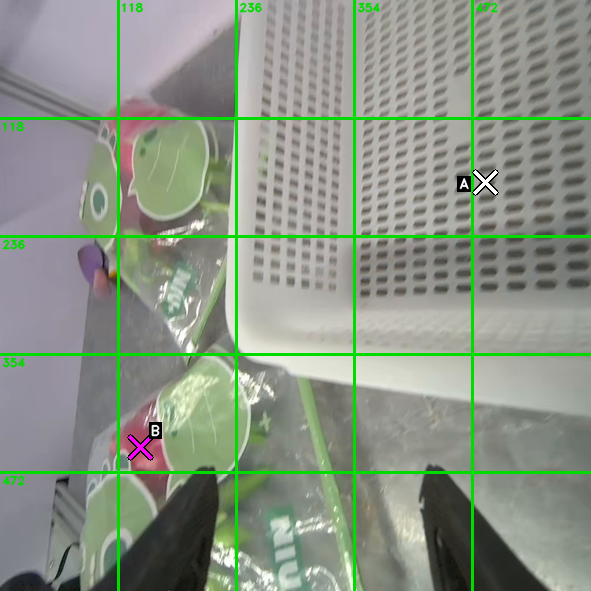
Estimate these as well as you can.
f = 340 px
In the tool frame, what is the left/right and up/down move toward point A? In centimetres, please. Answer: right 11.5 cm / up 4.6 cm
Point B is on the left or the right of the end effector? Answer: left
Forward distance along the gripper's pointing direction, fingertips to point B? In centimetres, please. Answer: ~18.1 cm
